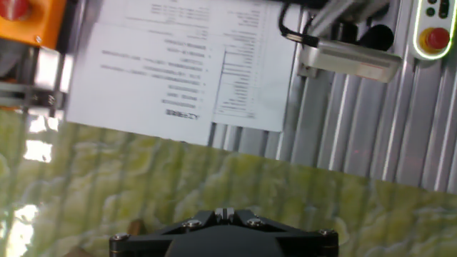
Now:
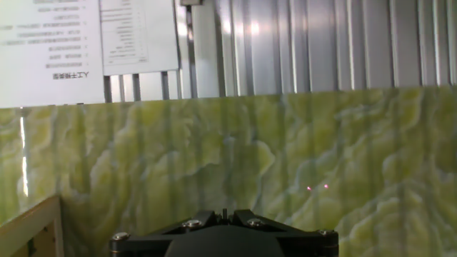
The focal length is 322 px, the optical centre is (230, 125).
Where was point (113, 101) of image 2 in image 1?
[214, 146]
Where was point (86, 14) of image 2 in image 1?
[209, 63]
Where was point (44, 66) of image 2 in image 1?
[160, 100]
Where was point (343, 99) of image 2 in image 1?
[425, 198]
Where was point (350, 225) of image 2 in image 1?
out of view
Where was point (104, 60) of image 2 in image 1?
[216, 108]
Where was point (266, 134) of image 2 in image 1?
[346, 213]
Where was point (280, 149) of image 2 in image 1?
[356, 230]
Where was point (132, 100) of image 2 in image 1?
[231, 149]
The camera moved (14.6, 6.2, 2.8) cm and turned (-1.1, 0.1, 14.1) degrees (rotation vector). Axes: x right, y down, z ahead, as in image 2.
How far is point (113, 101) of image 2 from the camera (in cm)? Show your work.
Match in image 1: (214, 146)
Lens distortion: small
With the camera's turn undone = (214, 146) rotated by (1.1, -0.1, -14.1) degrees = (218, 143)
Disparity in x = 218 − 113 = 105 px
Pixels from centre = 218 − 230 = -12 px
Depth = (focal length × move right − pixels from centre × move ahead) ÷ disparity = (322 × 14.6 − (-12) × 2.8) ÷ 105 = (4701.2 − (-33.6)) ÷ 105 = 4734.8 ÷ 105 = 45.1 cm
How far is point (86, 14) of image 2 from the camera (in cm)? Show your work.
Match in image 1: (209, 63)
Lens distortion: small
With the camera's turn undone = (209, 63) rotated by (1.1, -0.1, -14.1) degrees = (193, 64)
Disparity in x = 193 − 86 = 107 px
Pixels from centre = 193 − 230 = -37 px
Depth = (focal length × move right − pixels from centre × move ahead) ÷ disparity = (322 × 14.6 − (-37) × 2.8) ÷ 107 = (4701.2 − (-103.6)) ÷ 107 = 4804.8 ÷ 107 = 44.9 cm
